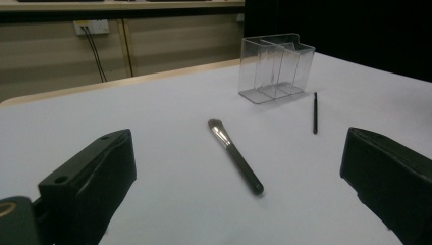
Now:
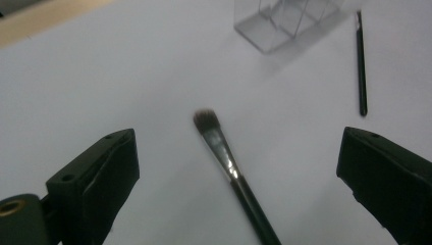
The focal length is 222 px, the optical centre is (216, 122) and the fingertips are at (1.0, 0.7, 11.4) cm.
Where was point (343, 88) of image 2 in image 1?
[304, 122]
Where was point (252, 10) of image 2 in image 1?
[250, 87]
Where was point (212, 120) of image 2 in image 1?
[219, 122]
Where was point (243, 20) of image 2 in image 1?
[244, 90]
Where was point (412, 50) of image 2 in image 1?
[348, 110]
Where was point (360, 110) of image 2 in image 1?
[313, 132]
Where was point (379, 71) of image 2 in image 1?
[327, 117]
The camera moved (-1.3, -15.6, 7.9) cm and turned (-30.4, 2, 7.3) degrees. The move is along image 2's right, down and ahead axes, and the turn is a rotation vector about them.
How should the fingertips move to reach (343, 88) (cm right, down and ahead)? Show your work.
In image 1: (304, 122)
Lens distortion: small
With the camera's turn undone = (304, 122) rotated by (30.4, -2, -7.3) degrees = (300, -21)
Parallax in y = -21 - 88 = -109 px
Pixels from centre = -21 - 122 = -143 px
Depth = (focal length · move down - pixels from centre · move ahead) / parallax = (222 · (-15.6) - (-143) · 7.9) / (-109) = (-3463.2 - (-1129.7)) / (-109) = -2333.5 / (-109) = 21.4 cm
Right of the camera ≈ 12.4 cm
Down from the camera ≈ -3.4 cm
From the fingertips = (right, down, depth) - fingertips = (12.4, -3.4, 21.4) - (1.0, 0.7, 11.4) = (11.4, -4.1, 10.0) cm
Between the fingers? no
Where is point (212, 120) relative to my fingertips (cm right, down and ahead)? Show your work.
In image 1: (219, 122)
Lens distortion: small
With the camera's turn undone = (219, 122) rotated by (30.4, -2, -7.3) degrees = (202, -8)
Parallax in y = -8 - 120 = -128 px
Pixels from centre = -8 - 122 = -130 px
Depth = (focal length · move down - pixels from centre · move ahead) / parallax = (222 · (-15.6) - (-130) · 7.9) / (-128) = (-3463.2 - (-1027)) / (-128) = -2436.2 / (-128) = 19.0 cm
Right of the camera = (x - centre x) · depth / focal length = (212 - 216) · 19.0 / 222 = -0.3 cm
Down from the camera = (y - centre y) · depth / focal length = (120 - 122) · 19.0 / 222 = -0.2 cm
From the fingertips = (right, down, depth) - fingertips = (-0.3, -0.2, 19.0) - (1.0, 0.7, 11.4) = (-1.3, -0.9, 7.6) cm
Between the fingers? no
